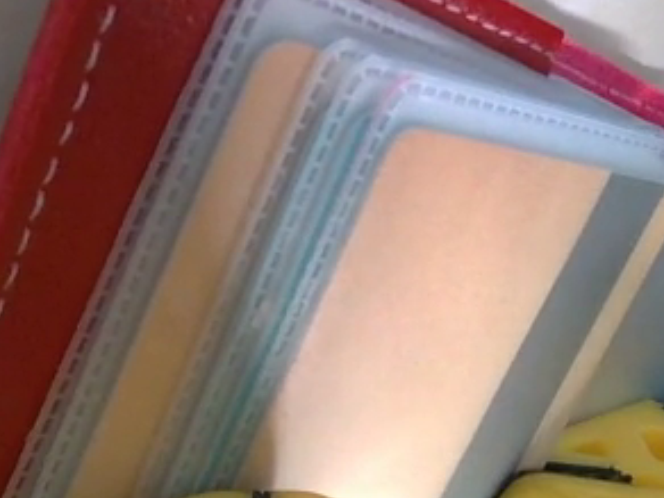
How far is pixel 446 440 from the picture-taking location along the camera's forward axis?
4.34 inches

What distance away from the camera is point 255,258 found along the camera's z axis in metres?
0.078

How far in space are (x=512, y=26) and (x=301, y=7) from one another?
1.19 inches

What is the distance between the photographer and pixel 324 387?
0.091 metres

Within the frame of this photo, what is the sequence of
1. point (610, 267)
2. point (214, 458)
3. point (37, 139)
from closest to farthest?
point (37, 139) < point (214, 458) < point (610, 267)

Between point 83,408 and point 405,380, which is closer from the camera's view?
point 83,408

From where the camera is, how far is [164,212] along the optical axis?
0.071 meters

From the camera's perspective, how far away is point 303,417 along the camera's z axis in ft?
0.300

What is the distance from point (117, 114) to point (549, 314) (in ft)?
0.209

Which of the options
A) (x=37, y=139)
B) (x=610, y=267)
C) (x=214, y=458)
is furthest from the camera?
(x=610, y=267)

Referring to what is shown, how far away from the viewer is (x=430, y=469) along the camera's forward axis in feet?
0.367

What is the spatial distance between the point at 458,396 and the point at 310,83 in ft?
0.162

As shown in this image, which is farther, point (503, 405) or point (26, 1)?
point (503, 405)

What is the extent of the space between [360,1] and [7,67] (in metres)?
0.029

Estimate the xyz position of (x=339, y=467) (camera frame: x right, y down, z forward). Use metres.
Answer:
(0.001, 0.024, 0.100)

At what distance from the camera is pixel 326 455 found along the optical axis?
0.097m

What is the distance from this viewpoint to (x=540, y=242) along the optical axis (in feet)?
0.331

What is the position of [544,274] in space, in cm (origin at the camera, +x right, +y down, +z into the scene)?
(2.4, 0.3, 10.5)

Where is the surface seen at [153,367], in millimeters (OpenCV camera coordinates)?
(-16, 10, 78)

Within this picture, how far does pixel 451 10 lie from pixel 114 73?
0.117 ft

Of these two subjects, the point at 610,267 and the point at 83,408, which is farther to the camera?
the point at 610,267

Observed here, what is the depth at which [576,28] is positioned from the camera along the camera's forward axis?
0.359 ft

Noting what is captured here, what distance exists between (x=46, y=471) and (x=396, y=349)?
0.038m
